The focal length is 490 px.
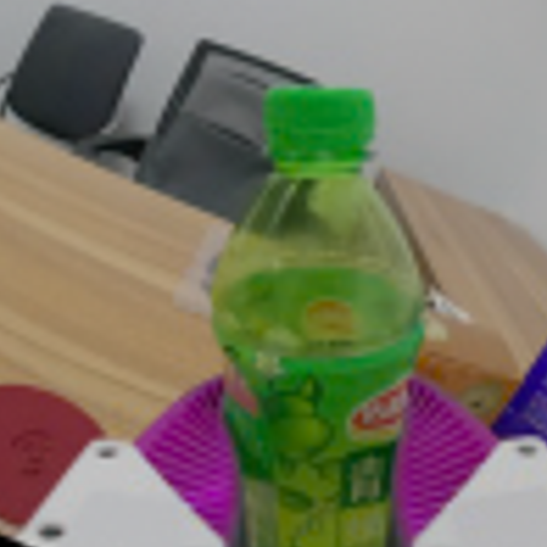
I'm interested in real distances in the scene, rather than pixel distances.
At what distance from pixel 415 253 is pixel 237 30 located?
1.04m

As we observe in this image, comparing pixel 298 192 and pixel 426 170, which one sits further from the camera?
pixel 426 170

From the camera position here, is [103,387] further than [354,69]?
No

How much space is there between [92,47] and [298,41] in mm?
648

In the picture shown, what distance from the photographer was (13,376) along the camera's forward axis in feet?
0.79

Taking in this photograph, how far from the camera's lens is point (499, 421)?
0.34 meters

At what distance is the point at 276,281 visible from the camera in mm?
97

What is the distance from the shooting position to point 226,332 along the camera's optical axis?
0.10 metres

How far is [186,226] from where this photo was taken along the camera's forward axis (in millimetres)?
506

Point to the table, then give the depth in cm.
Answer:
(30, 270), 32.8 cm

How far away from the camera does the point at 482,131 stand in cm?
147.5

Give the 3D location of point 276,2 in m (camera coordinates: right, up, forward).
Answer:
(-0.002, 0.839, 1.359)

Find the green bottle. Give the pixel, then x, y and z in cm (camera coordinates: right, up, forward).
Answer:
(315, 337), at (0.8, -1.3, 9.6)

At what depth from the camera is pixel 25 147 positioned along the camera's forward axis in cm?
50.0

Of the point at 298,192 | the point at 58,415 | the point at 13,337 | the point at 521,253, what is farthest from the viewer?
the point at 521,253

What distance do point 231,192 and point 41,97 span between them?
0.73 meters

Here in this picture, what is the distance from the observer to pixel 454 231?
94.5 centimetres

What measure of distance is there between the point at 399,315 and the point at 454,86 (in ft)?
5.12

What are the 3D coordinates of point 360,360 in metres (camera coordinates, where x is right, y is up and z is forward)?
(0.017, -0.018, 0.097)
